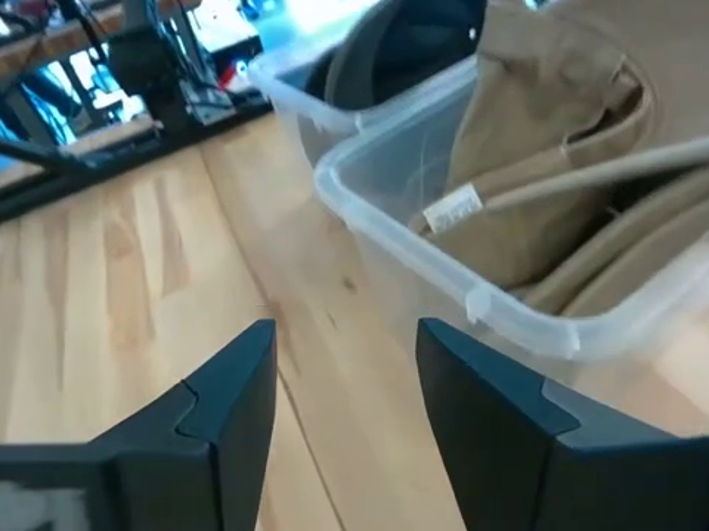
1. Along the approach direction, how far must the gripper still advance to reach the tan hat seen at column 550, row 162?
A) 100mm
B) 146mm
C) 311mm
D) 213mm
B
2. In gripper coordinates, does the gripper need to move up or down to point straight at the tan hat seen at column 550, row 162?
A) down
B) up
B
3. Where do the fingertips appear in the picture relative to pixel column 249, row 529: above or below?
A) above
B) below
A
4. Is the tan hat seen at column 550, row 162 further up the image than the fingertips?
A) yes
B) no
A
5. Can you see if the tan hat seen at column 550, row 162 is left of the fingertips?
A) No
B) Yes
A
